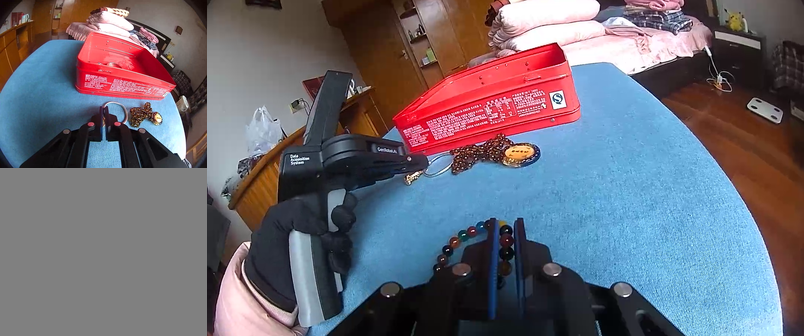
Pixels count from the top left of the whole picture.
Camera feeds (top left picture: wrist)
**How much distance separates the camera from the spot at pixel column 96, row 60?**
Maybe 23.8 centimetres.

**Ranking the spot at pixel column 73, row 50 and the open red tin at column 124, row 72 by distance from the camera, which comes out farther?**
The more distant is the spot at pixel column 73, row 50.

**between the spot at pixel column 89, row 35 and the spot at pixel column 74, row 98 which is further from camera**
That would be the spot at pixel column 89, row 35.

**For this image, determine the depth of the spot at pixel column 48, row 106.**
Somewhere near 10.9 centimetres.

